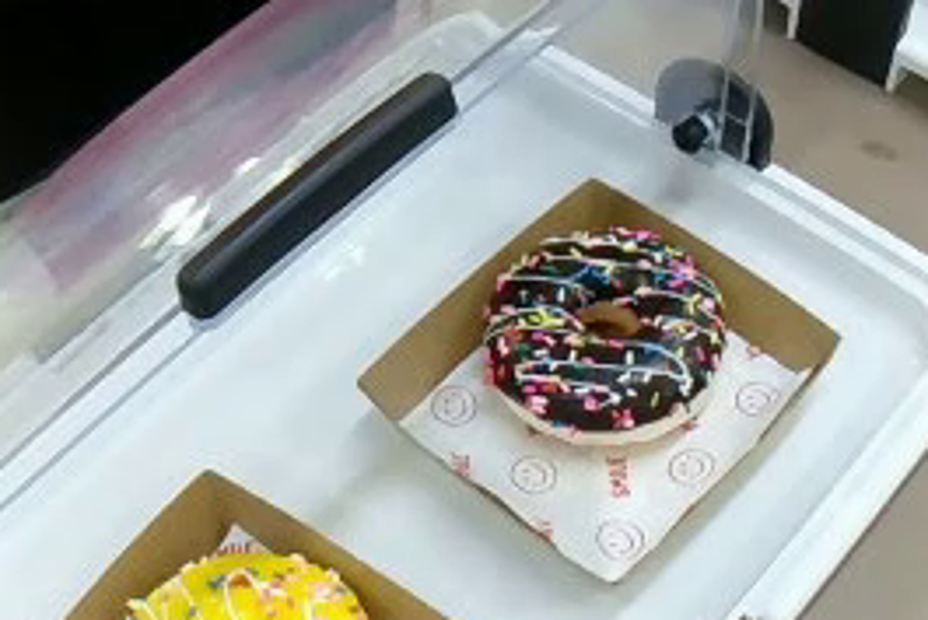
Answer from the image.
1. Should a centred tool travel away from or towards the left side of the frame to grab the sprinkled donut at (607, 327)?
away from
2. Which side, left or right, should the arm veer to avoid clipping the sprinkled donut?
left
